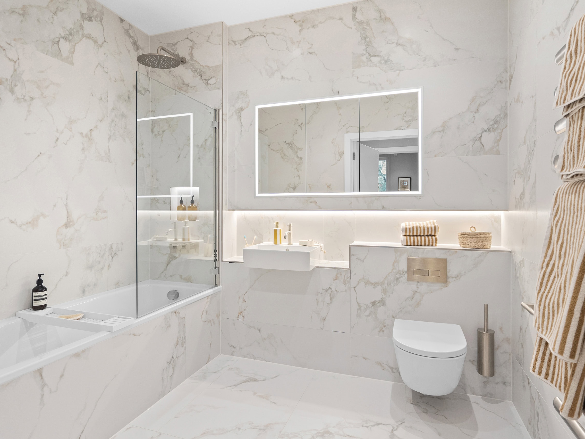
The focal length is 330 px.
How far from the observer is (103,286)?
246 centimetres

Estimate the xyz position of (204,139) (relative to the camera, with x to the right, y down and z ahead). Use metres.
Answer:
(-0.68, -0.61, 2.54)

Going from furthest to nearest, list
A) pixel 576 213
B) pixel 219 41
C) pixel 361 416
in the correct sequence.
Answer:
pixel 219 41 > pixel 361 416 > pixel 576 213

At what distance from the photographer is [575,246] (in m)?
0.80

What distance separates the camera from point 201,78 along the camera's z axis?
282 cm

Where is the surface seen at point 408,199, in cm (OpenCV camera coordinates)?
(82, -14, 240)

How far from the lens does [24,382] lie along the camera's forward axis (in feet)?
4.29

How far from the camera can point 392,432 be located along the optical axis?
70.3 inches

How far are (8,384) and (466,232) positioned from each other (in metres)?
2.52

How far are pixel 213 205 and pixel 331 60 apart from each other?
4.73 feet

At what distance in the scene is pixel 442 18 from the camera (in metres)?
2.32

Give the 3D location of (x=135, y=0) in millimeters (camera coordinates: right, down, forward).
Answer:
(-1151, -1605, 2423)

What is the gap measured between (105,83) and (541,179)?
9.32 feet

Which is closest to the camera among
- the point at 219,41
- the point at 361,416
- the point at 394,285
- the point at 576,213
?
the point at 576,213

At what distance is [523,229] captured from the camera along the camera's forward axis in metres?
1.89

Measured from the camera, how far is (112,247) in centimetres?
254

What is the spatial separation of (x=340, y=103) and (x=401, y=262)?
125 cm

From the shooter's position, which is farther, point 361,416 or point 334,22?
point 334,22

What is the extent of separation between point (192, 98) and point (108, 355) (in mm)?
1843

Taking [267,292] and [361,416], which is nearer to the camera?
[361,416]

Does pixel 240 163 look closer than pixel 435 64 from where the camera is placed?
No

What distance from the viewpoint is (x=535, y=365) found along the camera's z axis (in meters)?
0.93

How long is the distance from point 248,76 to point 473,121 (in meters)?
1.72
